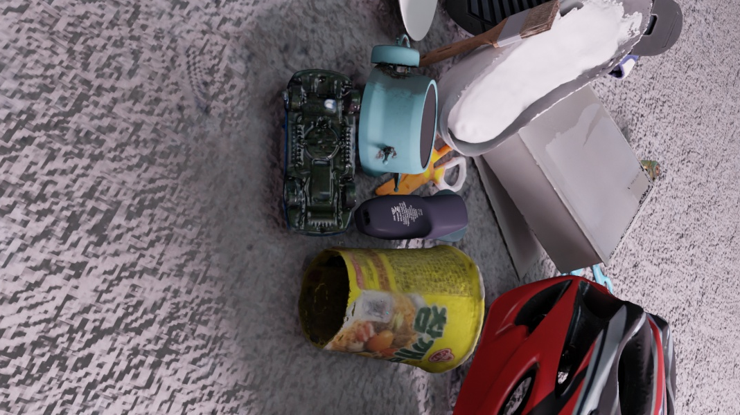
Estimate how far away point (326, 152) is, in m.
0.432
